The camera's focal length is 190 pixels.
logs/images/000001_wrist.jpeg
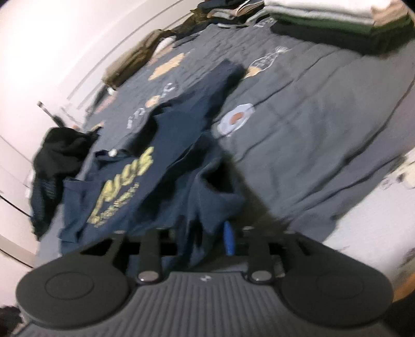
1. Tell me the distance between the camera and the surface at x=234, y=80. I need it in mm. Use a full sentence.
Seen from the camera, the surface at x=234, y=80 lies at a depth of 364 millimetres.
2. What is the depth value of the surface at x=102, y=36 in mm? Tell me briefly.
The surface at x=102, y=36 sits 1280 millimetres from the camera.
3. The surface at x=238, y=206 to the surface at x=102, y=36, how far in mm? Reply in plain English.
Straight-line distance, the surface at x=238, y=206 to the surface at x=102, y=36: 1999 millimetres.
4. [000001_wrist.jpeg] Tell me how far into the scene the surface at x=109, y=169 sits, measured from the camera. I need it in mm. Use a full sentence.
From where the picture was taken, the surface at x=109, y=169 is about 465 millimetres away.
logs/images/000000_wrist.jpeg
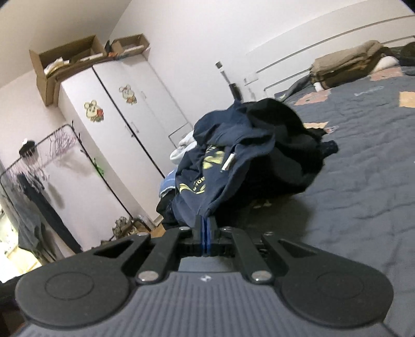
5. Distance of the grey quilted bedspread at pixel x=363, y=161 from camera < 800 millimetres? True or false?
True
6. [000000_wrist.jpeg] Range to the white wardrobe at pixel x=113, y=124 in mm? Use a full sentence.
Along the camera's viewing axis, the white wardrobe at pixel x=113, y=124 is 1761 millimetres out.
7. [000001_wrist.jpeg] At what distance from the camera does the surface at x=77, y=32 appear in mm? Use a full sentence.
The surface at x=77, y=32 has a depth from the camera of 1168 millimetres.
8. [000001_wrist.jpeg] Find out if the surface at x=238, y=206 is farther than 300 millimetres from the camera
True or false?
False
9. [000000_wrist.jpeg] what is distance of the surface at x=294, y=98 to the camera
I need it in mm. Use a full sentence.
The surface at x=294, y=98 has a depth from the camera of 1202 millimetres.
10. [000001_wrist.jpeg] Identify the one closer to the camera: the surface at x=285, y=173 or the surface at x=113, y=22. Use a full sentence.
Checking the surface at x=285, y=173 against the surface at x=113, y=22, the one with less depth is the surface at x=285, y=173.
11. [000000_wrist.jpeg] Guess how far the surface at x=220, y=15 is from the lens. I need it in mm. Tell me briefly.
The depth of the surface at x=220, y=15 is 1379 millimetres.
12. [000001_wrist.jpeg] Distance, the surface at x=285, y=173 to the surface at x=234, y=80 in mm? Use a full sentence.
In the real scene, the surface at x=285, y=173 and the surface at x=234, y=80 are separated by 251 millimetres, point to point.
